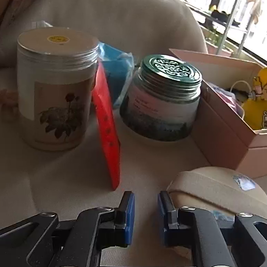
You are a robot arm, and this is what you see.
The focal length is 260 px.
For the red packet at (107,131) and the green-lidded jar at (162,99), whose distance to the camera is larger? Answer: green-lidded jar
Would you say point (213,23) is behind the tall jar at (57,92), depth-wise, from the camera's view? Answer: yes
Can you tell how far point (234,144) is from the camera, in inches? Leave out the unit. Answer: 9.6
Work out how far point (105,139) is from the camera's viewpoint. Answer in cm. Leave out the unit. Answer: 19.4
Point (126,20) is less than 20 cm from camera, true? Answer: no
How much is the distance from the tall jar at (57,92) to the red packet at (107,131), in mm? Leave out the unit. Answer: 54
